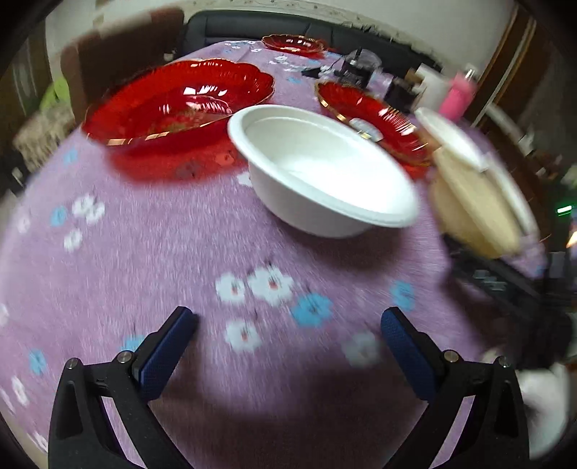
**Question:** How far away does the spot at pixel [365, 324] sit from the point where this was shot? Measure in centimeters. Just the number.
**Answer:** 12.8

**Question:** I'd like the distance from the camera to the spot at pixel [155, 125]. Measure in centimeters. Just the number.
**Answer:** 18.6

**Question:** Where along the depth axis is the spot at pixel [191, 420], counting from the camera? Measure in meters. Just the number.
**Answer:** 0.081

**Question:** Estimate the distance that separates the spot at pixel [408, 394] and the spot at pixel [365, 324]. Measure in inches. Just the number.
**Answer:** 2.5

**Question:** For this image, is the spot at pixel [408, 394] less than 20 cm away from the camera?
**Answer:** yes

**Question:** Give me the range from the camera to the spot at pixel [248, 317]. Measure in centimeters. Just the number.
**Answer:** 11.8

